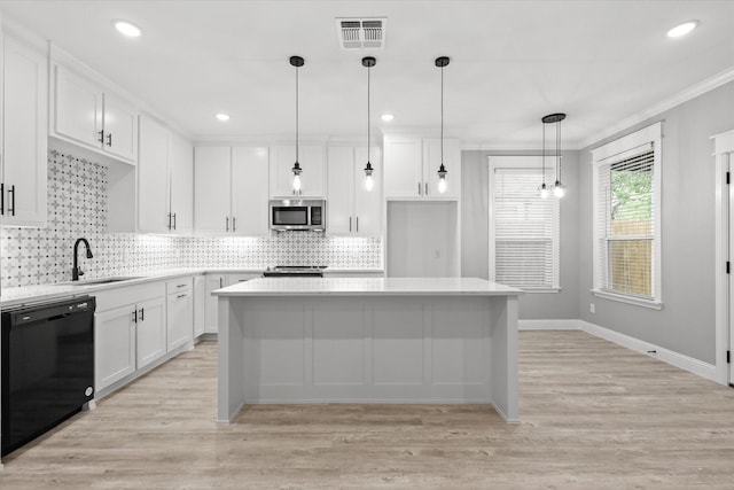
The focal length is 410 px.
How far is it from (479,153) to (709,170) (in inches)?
105

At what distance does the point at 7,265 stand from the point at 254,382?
1956 mm

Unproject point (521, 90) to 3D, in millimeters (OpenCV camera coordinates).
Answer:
(1433, -1439, 3824)

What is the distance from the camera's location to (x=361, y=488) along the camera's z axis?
2051 mm

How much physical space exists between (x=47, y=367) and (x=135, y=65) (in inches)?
92.1

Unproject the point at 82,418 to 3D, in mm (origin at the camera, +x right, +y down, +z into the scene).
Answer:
(-1992, 1211, 2877)

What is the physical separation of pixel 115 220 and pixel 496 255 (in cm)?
470

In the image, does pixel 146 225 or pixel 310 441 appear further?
pixel 146 225

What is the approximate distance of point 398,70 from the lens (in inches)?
134

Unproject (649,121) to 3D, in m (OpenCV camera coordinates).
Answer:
(3.07, -1.34, 4.47)

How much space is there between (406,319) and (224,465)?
1.51 m

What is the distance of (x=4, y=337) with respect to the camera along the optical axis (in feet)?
7.41

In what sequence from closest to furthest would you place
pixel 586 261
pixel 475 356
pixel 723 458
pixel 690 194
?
pixel 723 458, pixel 475 356, pixel 690 194, pixel 586 261

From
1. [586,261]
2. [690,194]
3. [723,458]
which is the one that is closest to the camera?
[723,458]

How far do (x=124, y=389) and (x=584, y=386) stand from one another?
12.8 ft

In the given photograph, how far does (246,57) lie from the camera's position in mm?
3184

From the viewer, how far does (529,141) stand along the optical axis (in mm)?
5707

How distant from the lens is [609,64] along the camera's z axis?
332 cm

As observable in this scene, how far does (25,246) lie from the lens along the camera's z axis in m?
3.13

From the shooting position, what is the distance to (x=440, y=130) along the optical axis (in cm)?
509

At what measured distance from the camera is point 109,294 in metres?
3.24

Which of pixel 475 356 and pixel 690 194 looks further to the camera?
pixel 690 194

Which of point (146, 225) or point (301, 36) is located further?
point (146, 225)
